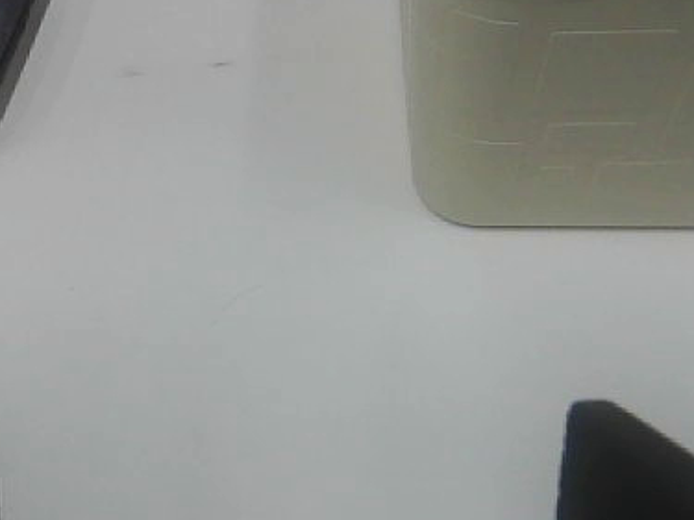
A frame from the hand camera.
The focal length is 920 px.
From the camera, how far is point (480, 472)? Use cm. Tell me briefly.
Point (480, 472) has a depth from the camera of 38.5 centimetres.
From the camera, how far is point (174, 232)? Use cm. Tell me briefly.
Point (174, 232) has a depth from the camera of 45.9 centimetres.
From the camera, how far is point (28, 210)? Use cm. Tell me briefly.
Point (28, 210) has a depth from the camera of 46.5 centimetres.
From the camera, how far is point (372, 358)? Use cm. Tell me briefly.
Point (372, 358) has a depth from the camera of 41.6 centimetres.
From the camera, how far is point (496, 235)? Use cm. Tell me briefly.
Point (496, 235) has a depth from the camera of 46.2 centimetres.
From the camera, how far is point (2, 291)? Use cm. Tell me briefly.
Point (2, 291) has a depth from the camera of 43.3 centimetres.
